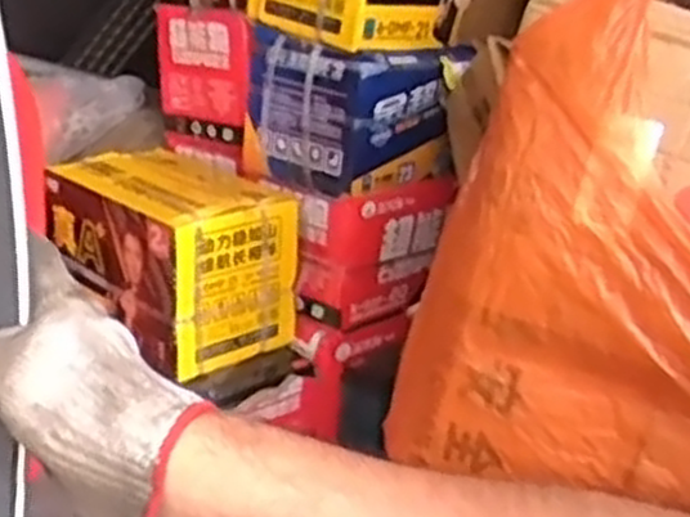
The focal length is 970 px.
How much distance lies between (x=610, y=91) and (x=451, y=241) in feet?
0.692

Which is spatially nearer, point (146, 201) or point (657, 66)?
point (657, 66)

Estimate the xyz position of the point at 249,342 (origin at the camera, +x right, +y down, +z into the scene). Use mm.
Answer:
(-126, 111, 1278)

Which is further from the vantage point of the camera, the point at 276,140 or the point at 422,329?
the point at 276,140

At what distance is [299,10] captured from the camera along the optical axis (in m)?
1.272

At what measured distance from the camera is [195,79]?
1520 millimetres

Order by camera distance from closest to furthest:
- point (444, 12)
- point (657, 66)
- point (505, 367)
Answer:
1. point (657, 66)
2. point (505, 367)
3. point (444, 12)

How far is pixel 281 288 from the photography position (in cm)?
130.6

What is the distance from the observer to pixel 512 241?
2.893 feet

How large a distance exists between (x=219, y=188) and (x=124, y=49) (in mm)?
632

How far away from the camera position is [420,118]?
1335 millimetres

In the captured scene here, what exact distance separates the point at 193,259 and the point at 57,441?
822 millimetres

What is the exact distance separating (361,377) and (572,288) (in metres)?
0.538

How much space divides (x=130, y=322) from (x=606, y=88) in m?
0.697

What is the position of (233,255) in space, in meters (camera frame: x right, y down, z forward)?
(-0.140, -0.004, 1.223)

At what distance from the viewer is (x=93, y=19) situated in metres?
1.714

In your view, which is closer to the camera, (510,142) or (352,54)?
(510,142)

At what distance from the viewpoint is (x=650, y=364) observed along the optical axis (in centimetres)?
85.4

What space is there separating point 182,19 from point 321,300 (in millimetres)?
509

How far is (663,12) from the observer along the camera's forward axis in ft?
2.704

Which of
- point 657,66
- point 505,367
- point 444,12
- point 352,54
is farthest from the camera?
point 444,12

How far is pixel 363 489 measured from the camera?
356mm

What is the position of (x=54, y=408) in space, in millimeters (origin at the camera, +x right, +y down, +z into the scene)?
(-108, 56, 363)
